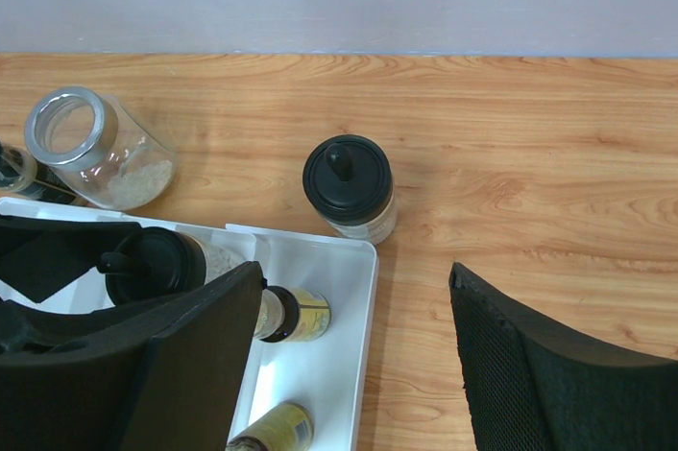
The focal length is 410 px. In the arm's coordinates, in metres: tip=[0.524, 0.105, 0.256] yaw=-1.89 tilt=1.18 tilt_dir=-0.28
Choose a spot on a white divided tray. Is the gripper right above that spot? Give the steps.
White divided tray: pixel (307, 373)
Where the gripper would land: (387, 318)
Offset right in the image ≈ -0.071 m
Offset up in the image ≈ -0.047 m
Image right, in the arm's axes = (cos(yaw), sin(yaw)) = (cos(-1.89), sin(-1.89)) = (-0.314, -0.949)
Image up, in the arm's axes = (-sin(yaw), cos(yaw)) = (0.949, -0.314)
Move = offset right · image right + offset up · image up = -0.071 · (-0.314, -0.949) + (-0.047) · (0.949, -0.314) = (-0.022, 0.082) m
Target = tip + move = (0.524, 0.105) + (-0.022, 0.082) = (0.502, 0.187) m
Distance to move = √((-0.022)² + 0.082²) = 0.085 m
Lined up (within 0.02 m)? 0.085 ≥ 0.02, so no
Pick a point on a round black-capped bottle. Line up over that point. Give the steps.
Round black-capped bottle: pixel (347, 170)
Where the gripper would land: (387, 318)
Offset right in the image ≈ -0.018 m
Offset up in the image ≈ 0.084 m
Image right, in the arm's axes = (cos(yaw), sin(yaw)) = (cos(-1.89), sin(-1.89)) = (-0.314, -0.949)
Image up, in the arm's axes = (-sin(yaw), cos(yaw)) = (0.949, -0.314)
Move = offset right · image right + offset up · image up = -0.018 · (-0.314, -0.949) + 0.084 · (0.949, -0.314) = (0.085, -0.009) m
Target = tip + move = (0.524, 0.105) + (0.085, -0.009) = (0.609, 0.096) m
Distance to move = √(0.085² + (-0.009)²) = 0.085 m
Lined up before moving (within 0.02 m)? 0.085 ≥ 0.02, so no
